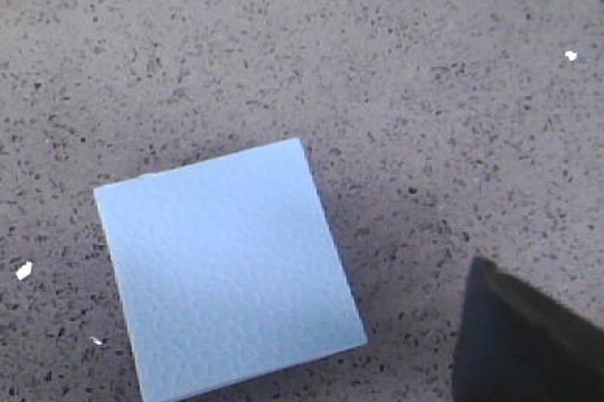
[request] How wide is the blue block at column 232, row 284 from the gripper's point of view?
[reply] about 0.058 meters
